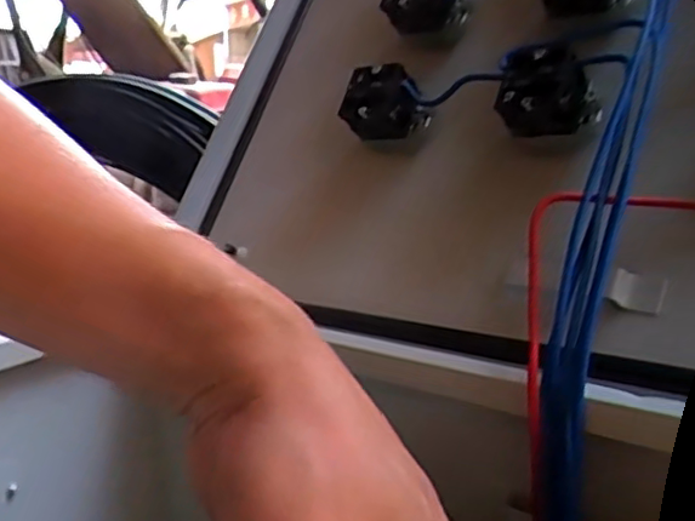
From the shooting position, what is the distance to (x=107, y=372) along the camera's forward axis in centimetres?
22.9

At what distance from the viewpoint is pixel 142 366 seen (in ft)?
0.725

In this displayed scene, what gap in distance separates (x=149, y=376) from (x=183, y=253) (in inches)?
1.59

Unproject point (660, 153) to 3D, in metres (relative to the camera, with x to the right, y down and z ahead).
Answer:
(0.128, -0.044, 0.291)

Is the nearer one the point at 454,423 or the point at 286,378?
the point at 286,378

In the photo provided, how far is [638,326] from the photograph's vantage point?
279 mm

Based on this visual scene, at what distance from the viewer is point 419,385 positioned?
0.980 feet

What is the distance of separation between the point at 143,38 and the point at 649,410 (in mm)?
1686

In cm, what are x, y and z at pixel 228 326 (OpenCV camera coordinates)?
(-3.5, 2.0, 21.1)

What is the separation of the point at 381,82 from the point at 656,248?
0.512 ft

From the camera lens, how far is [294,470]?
7.34 inches

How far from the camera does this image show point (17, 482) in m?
0.383

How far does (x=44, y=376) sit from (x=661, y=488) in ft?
0.966

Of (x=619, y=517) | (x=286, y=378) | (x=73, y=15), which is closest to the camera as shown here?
(x=286, y=378)

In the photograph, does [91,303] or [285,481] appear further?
[91,303]

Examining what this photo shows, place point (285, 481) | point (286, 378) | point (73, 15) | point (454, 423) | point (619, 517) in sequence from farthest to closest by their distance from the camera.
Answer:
point (73, 15), point (454, 423), point (619, 517), point (286, 378), point (285, 481)

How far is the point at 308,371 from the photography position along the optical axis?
8.22 inches

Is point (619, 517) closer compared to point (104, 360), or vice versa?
point (104, 360)

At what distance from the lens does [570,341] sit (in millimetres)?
266

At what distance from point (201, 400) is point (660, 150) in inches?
8.16

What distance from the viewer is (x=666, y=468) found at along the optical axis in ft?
0.815

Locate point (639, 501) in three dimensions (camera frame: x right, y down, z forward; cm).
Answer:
(10.6, 8.8, 25.9)

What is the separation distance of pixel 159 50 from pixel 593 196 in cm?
160.6
